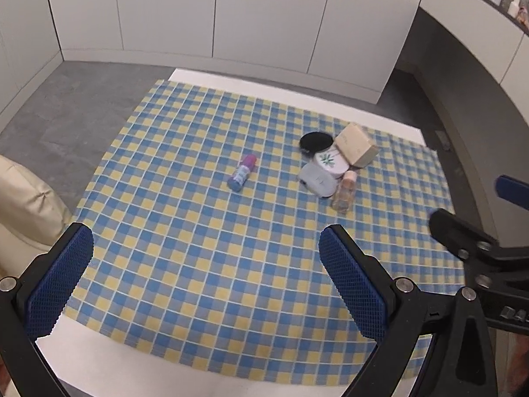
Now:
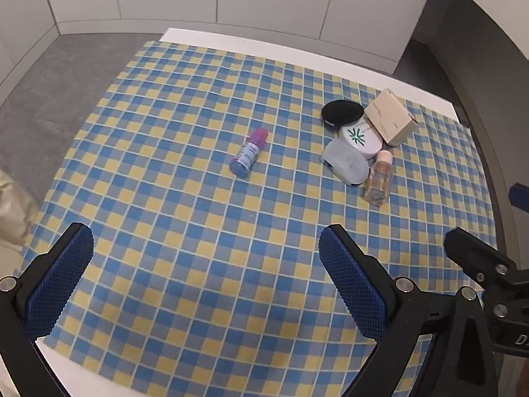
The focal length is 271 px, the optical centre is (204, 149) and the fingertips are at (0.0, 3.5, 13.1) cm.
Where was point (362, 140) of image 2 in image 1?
[331, 163]
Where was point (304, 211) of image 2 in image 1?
[284, 217]
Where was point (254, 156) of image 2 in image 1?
[246, 175]
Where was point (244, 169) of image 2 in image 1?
[238, 185]
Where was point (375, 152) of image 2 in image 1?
[342, 172]
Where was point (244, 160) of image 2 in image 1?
[238, 178]
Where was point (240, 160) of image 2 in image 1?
[235, 178]
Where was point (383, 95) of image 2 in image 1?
[349, 127]
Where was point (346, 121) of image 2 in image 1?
[319, 148]
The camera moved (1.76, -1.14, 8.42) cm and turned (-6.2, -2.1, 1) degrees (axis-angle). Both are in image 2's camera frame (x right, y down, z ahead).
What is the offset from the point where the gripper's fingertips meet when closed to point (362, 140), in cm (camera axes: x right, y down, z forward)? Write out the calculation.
In image 1: (331, 163)
Lens distortion: too large to triangulate
Depth ≈ 26.9 cm
Right of the camera ≈ 17.9 cm
Down from the camera ≈ -1.0 cm
Offset = (right, down, depth) − fingertips = (17.9, -1.0, 26.9) − (0.0, 3.5, 13.1) = (17.9, -4.5, 13.8) cm
Between the fingers? no
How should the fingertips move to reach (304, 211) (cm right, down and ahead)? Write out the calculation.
In image 1: (284, 217)
Lens distortion: small
Corrected for the turn = (284, 217) rotated by (6.2, 2.1, -1) degrees = (294, 186)
Parallax in y = 186 − 211 = -25 px
Pixels from centre = 186 − 149 = 37 px
Depth = (focal length × move down − pixels from centre × move ahead) ÷ parallax = (271 × (-1.14) − 37 × 8.42) ÷ (-25) = (-308.94 − 311.54) ÷ (-25) = -620.48 ÷ (-25) = 24.8 cm
Right of the camera ≈ 9.8 cm
Down from the camera ≈ 6.1 cm
Offset = (right, down, depth) − fingertips = (9.8, 6.1, 24.8) − (0.0, 3.5, 13.1) = (9.8, 2.6, 11.7) cm
Between the fingers? no
